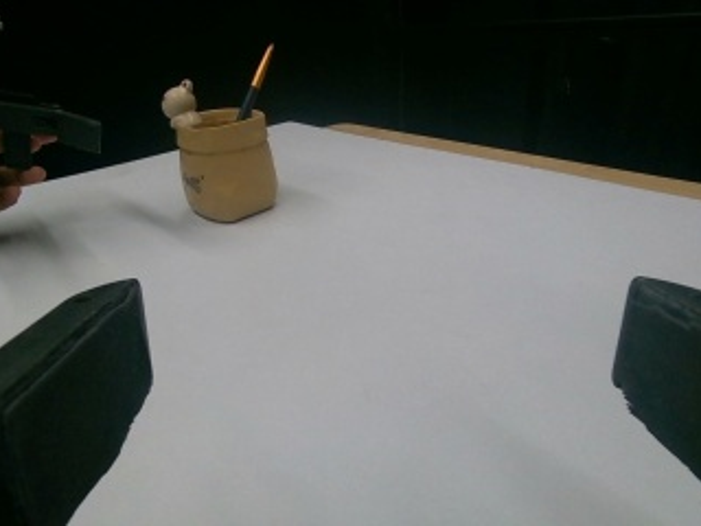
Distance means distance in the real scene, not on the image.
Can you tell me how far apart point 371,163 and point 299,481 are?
38.3cm

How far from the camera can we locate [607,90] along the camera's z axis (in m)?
1.45

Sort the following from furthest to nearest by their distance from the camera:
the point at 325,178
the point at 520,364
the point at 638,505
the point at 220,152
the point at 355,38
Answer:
the point at 355,38 > the point at 325,178 > the point at 220,152 > the point at 520,364 > the point at 638,505

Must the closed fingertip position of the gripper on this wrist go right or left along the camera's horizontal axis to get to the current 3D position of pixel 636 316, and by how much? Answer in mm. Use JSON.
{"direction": "right", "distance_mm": 42}

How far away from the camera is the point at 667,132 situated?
152.7cm

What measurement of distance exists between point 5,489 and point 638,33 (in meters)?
1.27

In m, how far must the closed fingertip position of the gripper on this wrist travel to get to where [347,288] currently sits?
0.17

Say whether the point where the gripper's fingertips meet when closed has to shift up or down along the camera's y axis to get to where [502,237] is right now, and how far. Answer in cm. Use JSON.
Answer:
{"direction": "up", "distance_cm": 2.4}

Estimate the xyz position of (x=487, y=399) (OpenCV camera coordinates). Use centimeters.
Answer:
(5.7, 5.7, 20.0)

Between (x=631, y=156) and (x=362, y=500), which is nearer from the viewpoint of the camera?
(x=362, y=500)

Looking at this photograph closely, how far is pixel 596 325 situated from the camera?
0.24 metres

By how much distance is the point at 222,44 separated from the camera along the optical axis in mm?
871

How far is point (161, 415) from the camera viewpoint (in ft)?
0.67

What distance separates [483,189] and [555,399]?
0.813 ft

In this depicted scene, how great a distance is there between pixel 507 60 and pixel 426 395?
145.2cm

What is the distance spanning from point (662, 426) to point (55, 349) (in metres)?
0.09

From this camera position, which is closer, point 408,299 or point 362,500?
point 362,500

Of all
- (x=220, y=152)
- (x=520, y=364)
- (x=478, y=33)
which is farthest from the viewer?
(x=478, y=33)

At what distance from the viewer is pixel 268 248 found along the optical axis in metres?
0.34

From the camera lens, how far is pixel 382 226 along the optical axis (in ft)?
1.18

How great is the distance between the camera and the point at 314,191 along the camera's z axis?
439 millimetres

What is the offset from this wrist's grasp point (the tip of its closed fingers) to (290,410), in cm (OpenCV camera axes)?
(-3.1, 5.6, 8.8)

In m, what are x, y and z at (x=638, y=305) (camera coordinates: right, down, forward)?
(0.048, 0.007, 0.081)

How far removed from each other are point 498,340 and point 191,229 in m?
0.26

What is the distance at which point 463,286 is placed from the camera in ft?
0.92

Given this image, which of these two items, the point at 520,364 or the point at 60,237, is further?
the point at 60,237

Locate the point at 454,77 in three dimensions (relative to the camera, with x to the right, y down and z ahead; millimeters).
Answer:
(319, -570, 1472)
